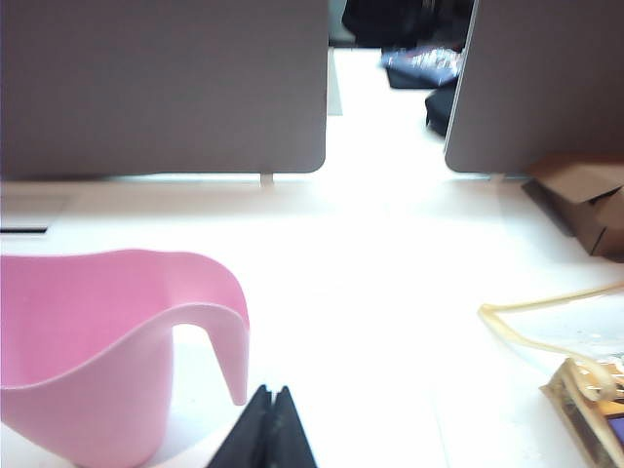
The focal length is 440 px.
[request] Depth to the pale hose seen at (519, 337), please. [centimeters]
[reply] 53.1 cm
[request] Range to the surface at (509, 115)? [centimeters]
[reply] 69.1 cm
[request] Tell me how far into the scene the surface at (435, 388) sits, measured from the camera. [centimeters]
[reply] 47.8 cm
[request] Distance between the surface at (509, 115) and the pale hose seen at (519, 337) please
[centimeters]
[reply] 35.1 cm
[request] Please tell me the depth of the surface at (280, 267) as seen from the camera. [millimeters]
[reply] 618 mm
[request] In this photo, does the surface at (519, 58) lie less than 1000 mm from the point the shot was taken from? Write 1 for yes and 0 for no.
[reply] 1
